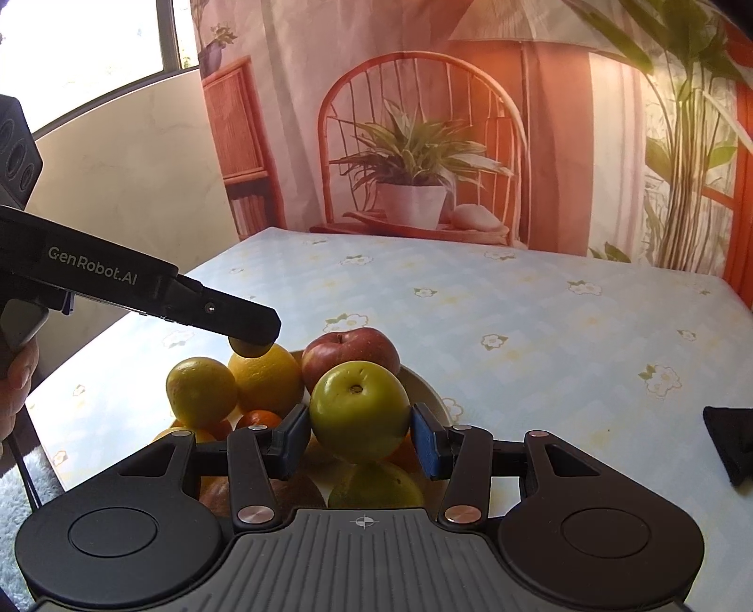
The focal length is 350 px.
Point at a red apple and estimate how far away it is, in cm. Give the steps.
Pixel: (330, 349)
Edge pixels: (301, 366), (394, 347)
Apparent size = √((394 − 301)² + (366 − 347)²) = 95 px
Physical size ≈ 6.1 cm
Depth = focal length × physical size / apparent size = 350 × 6.1 / 95 = 22.5 cm
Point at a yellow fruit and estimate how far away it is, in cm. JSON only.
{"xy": [202, 391], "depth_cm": 19.0}
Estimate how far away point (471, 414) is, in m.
0.24
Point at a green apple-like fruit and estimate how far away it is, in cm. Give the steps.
Pixel: (359, 408)
Edge pixels: (359, 361), (359, 463)
Apparent size = 463 − 361 = 102 px
Physical size ≈ 4.1 cm
Depth = focal length × physical size / apparent size = 350 × 4.1 / 102 = 14.1 cm
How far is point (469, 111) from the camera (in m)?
0.47
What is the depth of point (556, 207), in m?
0.50
